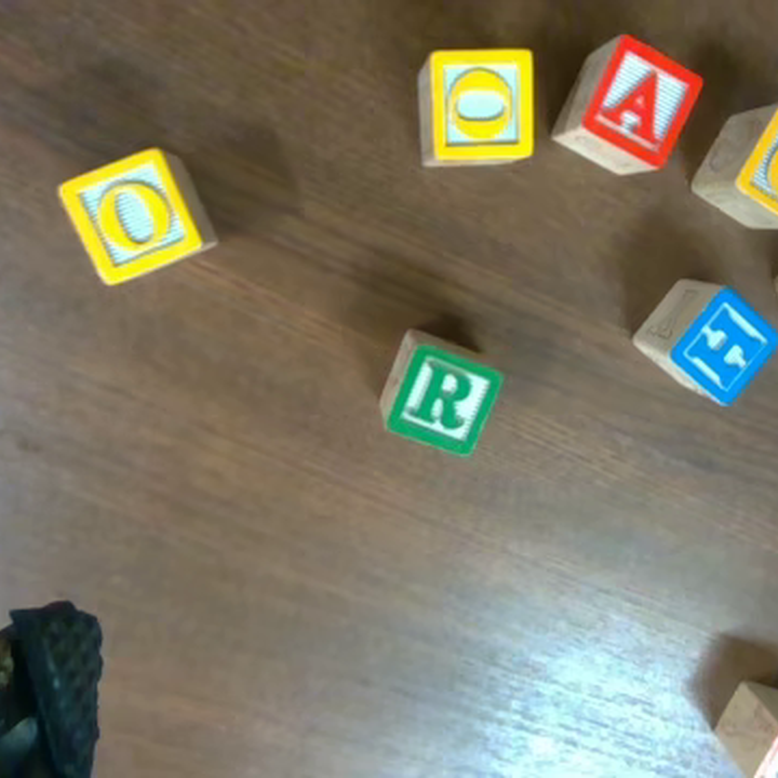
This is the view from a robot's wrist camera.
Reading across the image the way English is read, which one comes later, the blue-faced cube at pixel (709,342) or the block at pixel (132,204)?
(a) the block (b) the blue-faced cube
(b)
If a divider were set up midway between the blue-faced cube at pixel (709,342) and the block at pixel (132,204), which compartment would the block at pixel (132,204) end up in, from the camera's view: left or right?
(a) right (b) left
(b)
